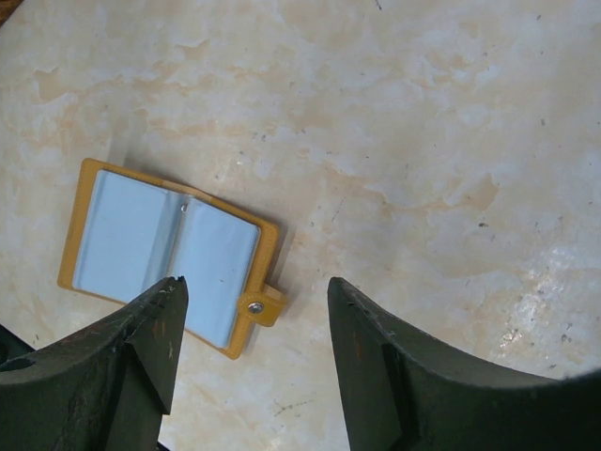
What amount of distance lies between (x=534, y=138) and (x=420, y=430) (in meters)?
0.21

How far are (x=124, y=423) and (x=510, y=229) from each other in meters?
0.22

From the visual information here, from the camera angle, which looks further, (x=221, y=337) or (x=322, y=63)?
(x=221, y=337)

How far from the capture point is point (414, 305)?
25.4cm

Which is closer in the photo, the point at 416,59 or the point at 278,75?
the point at 416,59

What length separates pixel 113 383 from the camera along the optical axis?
0.07m

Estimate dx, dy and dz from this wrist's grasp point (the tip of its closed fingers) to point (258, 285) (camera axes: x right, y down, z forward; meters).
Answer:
(-0.011, 0.018, 0.121)

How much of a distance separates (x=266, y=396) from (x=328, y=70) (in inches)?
8.95

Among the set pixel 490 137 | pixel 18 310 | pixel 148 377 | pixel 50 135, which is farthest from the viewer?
pixel 18 310

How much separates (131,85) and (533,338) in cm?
32.1

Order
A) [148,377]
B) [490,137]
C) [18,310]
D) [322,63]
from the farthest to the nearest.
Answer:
[18,310] > [322,63] > [490,137] > [148,377]

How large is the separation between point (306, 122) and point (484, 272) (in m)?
0.14

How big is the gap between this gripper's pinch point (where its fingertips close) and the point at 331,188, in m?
0.13

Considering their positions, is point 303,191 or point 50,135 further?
point 50,135

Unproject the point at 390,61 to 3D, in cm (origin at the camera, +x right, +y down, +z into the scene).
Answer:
(5.3, -9.7, 24.7)

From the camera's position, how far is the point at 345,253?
10.43 inches

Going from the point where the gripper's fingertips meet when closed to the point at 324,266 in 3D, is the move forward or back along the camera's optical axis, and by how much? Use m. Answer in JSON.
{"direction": "forward", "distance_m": 0.122}

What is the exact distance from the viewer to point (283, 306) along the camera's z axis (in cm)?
26.3

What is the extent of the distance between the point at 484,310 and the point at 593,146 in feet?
0.34

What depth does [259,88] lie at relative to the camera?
0.27m

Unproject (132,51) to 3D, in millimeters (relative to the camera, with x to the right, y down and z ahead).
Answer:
(-130, -135, 304)

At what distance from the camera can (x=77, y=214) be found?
28.5 centimetres

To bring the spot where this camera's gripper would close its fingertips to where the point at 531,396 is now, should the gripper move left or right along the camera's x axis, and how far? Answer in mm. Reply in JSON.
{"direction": "right", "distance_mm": 41}

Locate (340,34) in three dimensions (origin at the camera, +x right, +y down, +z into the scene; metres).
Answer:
(0.024, -0.118, 0.254)

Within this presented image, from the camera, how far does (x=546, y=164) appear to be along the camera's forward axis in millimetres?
227

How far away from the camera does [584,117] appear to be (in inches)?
8.67

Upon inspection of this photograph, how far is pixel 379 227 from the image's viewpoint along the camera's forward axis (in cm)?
25.7
